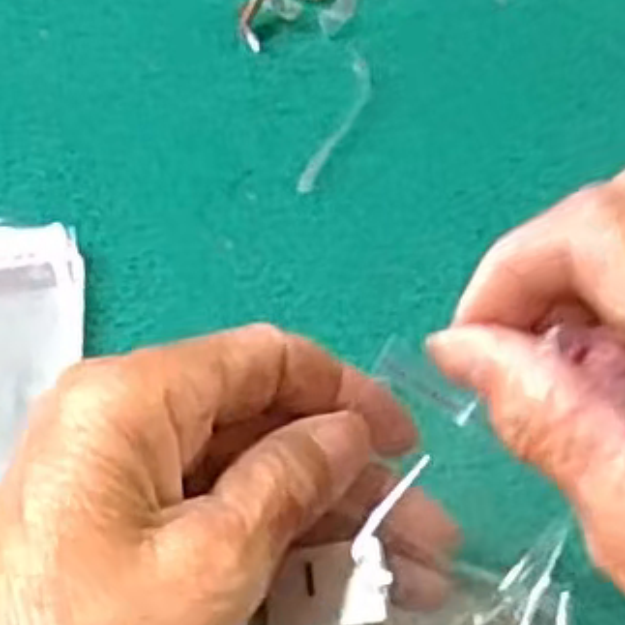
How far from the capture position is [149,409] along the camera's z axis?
23.8cm

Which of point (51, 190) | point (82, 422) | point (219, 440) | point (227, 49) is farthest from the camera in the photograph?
point (227, 49)

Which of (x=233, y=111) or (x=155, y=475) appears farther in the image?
(x=233, y=111)

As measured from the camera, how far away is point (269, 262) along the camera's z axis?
39.2 centimetres

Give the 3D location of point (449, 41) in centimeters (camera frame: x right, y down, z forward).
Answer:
(4.9, -9.7, 46.6)

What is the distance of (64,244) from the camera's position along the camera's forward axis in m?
0.378

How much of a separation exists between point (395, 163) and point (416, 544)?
0.565 ft

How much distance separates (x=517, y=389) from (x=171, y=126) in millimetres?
207

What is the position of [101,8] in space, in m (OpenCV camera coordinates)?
(-0.076, -0.108, 0.456)

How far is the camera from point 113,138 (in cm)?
41.8

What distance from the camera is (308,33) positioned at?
0.457 metres

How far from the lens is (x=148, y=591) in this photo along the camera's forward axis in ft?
0.735

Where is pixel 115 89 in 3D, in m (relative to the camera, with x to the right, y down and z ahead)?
(-0.067, -0.075, 0.432)

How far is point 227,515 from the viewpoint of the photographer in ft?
0.788

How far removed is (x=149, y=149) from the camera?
416 mm

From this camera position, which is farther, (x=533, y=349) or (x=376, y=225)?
(x=376, y=225)

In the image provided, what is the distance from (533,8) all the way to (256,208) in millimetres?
146

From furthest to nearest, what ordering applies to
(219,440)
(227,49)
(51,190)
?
(227,49)
(51,190)
(219,440)

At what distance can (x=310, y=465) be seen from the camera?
259mm

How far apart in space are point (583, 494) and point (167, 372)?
0.085m

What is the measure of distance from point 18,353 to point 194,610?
0.153 metres

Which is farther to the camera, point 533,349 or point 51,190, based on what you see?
point 51,190

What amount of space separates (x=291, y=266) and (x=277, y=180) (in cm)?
3.6
